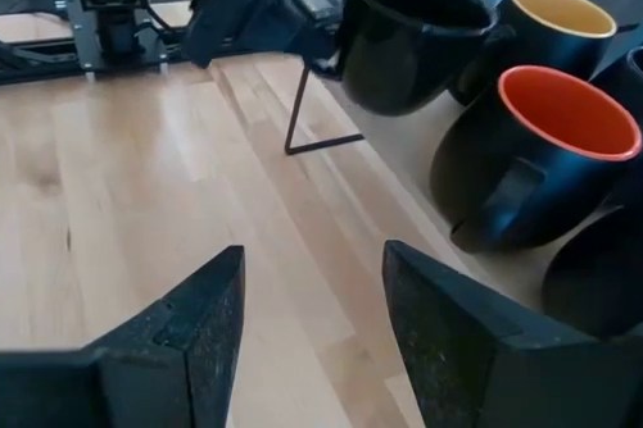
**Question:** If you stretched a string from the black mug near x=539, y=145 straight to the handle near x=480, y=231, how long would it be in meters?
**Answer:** Around 0.065 meters

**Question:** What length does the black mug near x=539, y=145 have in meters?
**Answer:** Around 0.139 meters

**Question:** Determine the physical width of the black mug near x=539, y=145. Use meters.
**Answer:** Around 0.098 meters

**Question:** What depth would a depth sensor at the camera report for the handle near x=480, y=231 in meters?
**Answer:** Around 0.270 meters

